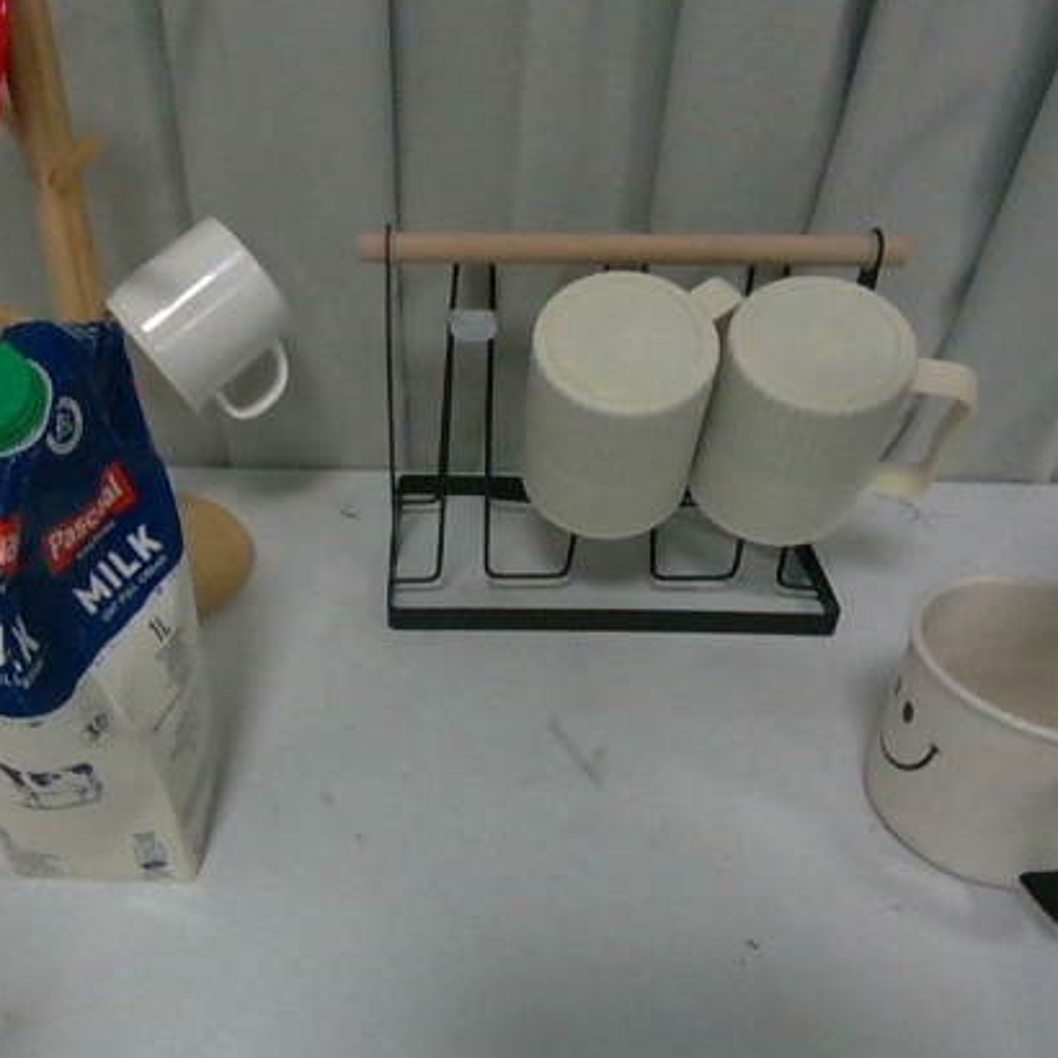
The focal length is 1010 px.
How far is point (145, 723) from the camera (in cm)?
35.0
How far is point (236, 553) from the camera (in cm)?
55.7
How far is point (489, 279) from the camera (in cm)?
52.8
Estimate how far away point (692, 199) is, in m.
0.49
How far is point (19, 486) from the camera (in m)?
0.29
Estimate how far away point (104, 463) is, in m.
0.34
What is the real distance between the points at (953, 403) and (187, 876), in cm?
37.9
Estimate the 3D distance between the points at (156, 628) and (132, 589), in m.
0.02
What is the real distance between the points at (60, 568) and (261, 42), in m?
0.27
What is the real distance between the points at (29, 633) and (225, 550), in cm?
25.0
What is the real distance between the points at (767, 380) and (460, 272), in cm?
18.7
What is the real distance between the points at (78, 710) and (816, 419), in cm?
30.2
